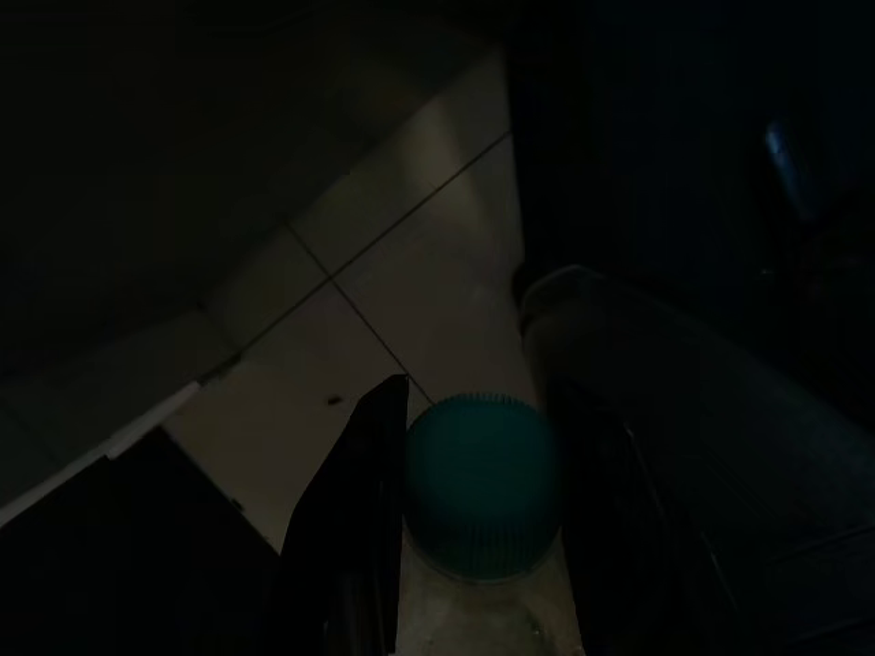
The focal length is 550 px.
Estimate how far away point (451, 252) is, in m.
0.60
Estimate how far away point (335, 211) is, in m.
0.59
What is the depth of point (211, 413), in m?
0.66
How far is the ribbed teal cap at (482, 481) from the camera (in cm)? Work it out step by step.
Actual size ≈ 3.0 cm
Opposite edges: (482, 395), (482, 580)
Apparent size = 580 − 395 = 185 px
Distance = focal length × actual size / apparent size = 550 × 3.0 / 185 = 8.9 cm
